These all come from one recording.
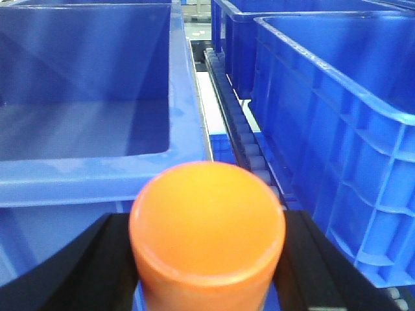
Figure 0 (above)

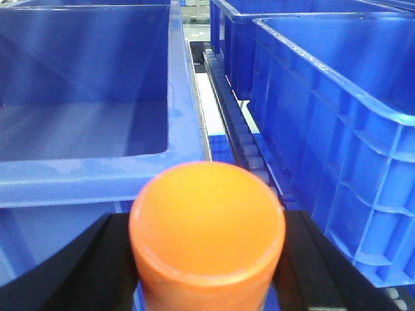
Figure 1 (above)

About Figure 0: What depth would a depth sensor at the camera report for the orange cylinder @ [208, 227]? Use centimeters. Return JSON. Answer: {"estimate_cm": 8.8}
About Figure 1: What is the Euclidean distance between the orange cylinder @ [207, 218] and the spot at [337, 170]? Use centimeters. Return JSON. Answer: {"estimate_cm": 21.9}
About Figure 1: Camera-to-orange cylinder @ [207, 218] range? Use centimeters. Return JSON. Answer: {"estimate_cm": 9.1}
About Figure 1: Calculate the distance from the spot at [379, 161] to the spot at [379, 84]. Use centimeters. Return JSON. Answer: {"estimate_cm": 46.0}
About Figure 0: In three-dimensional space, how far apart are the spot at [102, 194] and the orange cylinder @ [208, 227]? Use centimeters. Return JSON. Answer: {"estimate_cm": 7.4}
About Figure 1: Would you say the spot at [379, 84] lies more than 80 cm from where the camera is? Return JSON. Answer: {"estimate": false}
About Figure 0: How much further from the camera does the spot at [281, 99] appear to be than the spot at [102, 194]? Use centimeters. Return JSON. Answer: {"estimate_cm": 27.5}
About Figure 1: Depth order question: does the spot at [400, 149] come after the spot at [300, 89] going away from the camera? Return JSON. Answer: {"estimate": false}
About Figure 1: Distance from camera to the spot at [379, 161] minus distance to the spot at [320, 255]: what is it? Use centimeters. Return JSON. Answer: {"estimate_cm": 14.1}
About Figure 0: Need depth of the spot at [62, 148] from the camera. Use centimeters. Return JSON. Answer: {"estimate_cm": 45.5}
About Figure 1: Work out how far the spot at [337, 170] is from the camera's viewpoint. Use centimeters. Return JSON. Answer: {"estimate_cm": 27.7}
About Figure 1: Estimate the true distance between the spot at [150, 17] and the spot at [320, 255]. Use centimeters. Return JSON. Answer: {"estimate_cm": 49.5}
